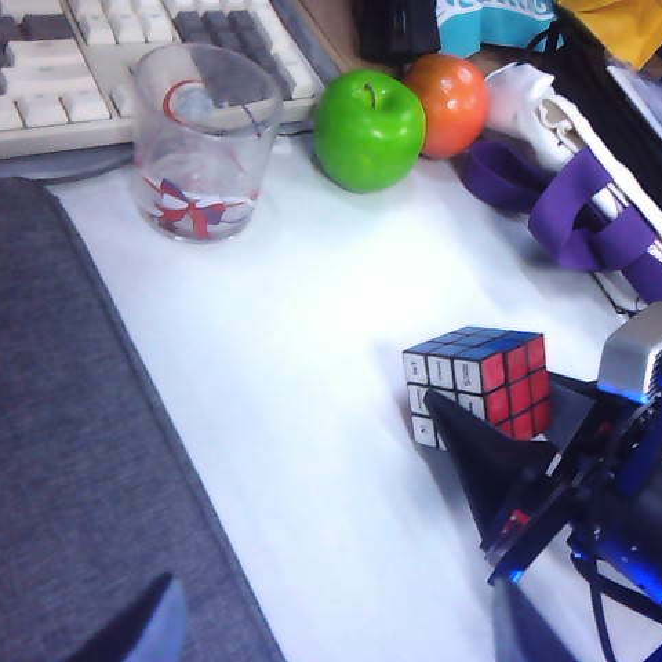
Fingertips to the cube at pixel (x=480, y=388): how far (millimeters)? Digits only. 233
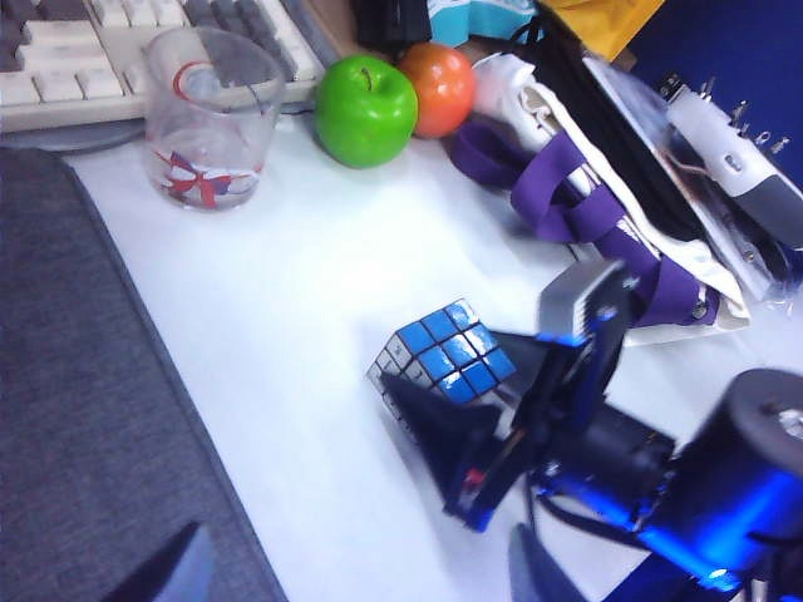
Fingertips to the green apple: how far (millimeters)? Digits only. 371
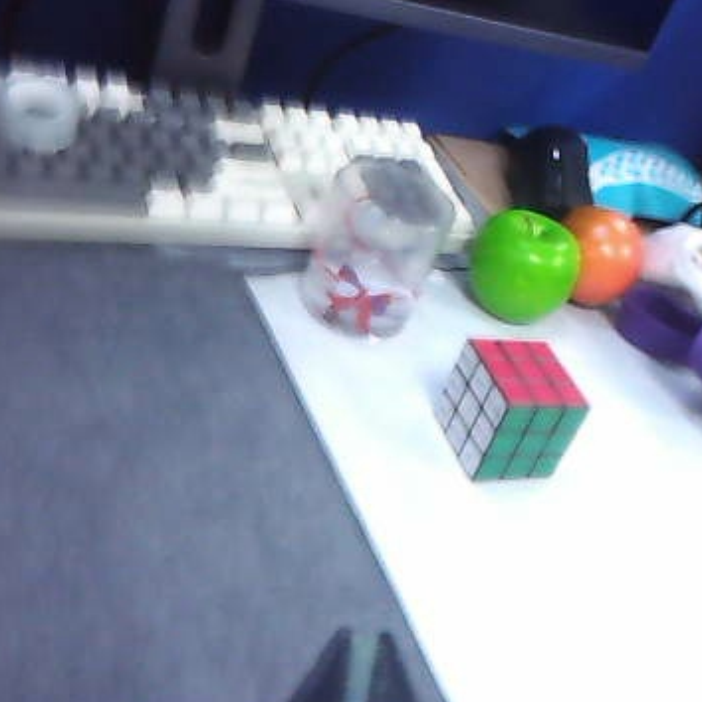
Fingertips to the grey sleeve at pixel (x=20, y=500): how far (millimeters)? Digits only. 317
